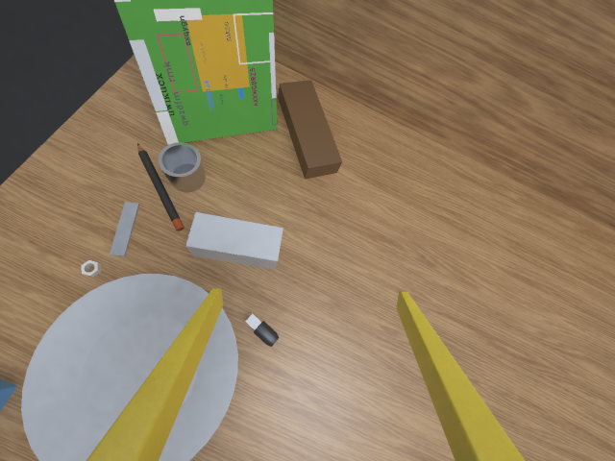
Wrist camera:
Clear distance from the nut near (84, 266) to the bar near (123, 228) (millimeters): 13 millimeters
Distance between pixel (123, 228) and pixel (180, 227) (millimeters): 66 millimeters
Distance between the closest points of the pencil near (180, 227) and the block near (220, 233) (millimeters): 20 millimeters
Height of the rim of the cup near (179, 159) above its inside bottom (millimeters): 41 millimeters
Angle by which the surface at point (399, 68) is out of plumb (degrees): 0 deg
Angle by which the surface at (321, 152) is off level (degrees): 0 deg
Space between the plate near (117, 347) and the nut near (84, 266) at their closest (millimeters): 21 millimeters
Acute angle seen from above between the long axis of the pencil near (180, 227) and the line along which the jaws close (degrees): 58 deg
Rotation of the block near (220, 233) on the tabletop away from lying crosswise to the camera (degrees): 8 deg
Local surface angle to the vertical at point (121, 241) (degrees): 89 deg
